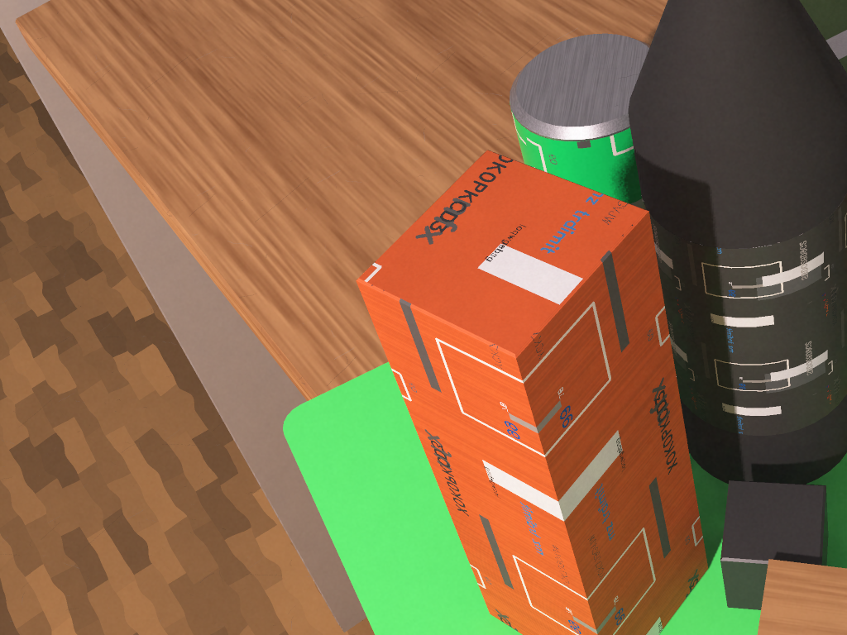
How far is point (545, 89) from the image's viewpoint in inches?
24.66

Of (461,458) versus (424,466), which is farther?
(424,466)

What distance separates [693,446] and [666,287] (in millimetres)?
102

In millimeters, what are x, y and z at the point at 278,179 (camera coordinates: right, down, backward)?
(-86, -82, -809)

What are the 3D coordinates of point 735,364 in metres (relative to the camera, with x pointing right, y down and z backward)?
(0.120, 0.018, -0.527)

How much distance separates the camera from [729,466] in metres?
0.582

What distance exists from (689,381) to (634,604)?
0.095 metres

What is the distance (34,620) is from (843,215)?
1509 mm

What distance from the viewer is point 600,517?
47.2 centimetres

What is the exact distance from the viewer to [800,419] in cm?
55.0

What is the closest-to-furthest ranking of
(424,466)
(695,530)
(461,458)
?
(461,458)
(695,530)
(424,466)

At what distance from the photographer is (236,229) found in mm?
788

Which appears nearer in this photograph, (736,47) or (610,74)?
(736,47)

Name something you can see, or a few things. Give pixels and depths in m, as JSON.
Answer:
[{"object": "block", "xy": [769, 534], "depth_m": 0.529}]

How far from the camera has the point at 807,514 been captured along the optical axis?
0.531 m

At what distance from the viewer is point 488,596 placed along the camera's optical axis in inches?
22.13

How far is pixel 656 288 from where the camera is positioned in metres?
0.440

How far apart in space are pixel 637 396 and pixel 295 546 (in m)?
1.105
